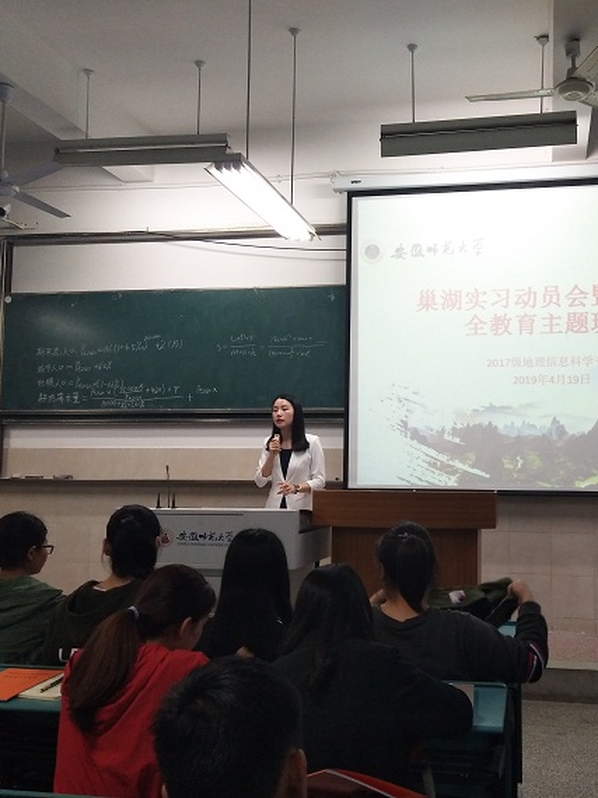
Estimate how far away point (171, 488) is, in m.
5.240
